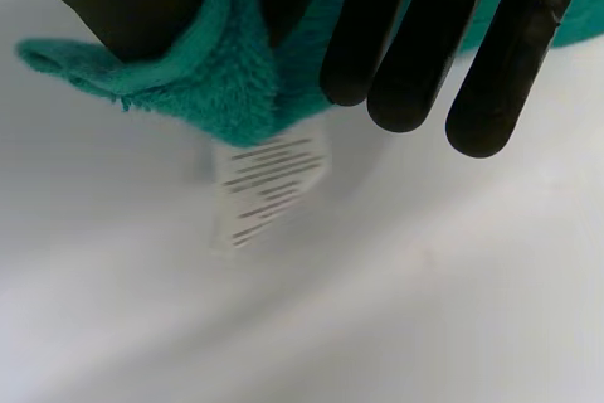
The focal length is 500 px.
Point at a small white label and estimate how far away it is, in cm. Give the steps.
Location: (267, 178)
Edge pixels: (215, 198), (328, 169)
Size in pixels = √((328 − 215)² + (198 − 169)²) = 117 px
Real size ≈ 4.2 cm
Depth = focal length × real size / size in pixels = 500 × 4.2 / 117 = 17.9 cm
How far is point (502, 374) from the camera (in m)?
0.212
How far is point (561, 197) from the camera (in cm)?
22.8
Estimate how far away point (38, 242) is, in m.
0.156
